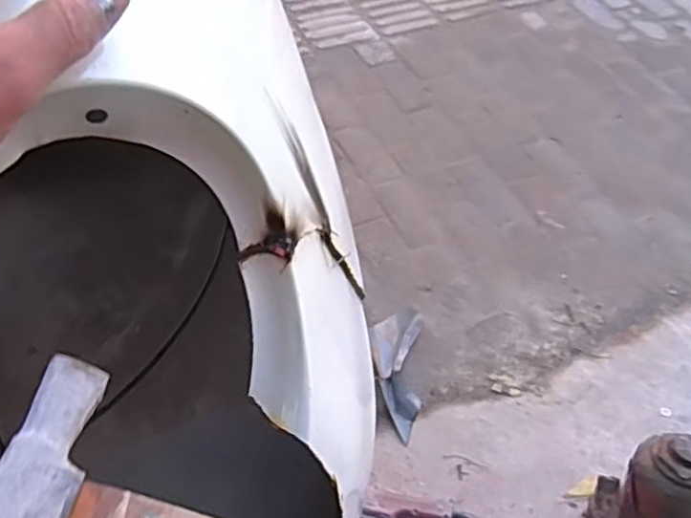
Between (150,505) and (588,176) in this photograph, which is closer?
(150,505)

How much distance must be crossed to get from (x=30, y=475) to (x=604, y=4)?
2.184m

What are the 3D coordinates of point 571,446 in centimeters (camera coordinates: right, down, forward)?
(36.5, 30.5, 116.0)

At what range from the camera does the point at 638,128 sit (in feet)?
5.633

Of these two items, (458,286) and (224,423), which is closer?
(224,423)

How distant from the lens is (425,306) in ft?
4.415

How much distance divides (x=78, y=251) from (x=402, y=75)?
4.384 ft

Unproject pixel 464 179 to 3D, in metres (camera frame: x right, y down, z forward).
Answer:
(0.263, -0.176, 1.566)

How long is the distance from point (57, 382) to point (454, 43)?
1.790 meters

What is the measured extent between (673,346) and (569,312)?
0.618ft

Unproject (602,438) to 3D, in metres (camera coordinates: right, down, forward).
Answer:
(0.420, 0.294, 1.173)

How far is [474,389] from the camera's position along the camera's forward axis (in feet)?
4.089

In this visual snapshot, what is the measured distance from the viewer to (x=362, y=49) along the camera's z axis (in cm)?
185.2

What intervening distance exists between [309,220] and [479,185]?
1185 mm

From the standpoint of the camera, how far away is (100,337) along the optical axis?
1.971ft

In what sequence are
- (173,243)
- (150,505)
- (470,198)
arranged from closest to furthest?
(150,505) → (173,243) → (470,198)

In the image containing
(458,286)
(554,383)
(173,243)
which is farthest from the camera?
(458,286)

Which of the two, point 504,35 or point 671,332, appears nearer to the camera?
point 671,332

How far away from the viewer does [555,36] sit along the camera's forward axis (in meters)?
1.949

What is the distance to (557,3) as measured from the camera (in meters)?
2.066

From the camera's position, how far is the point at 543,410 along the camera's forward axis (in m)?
1.215

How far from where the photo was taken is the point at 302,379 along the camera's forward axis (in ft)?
1.346

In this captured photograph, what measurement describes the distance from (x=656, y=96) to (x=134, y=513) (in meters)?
1.835
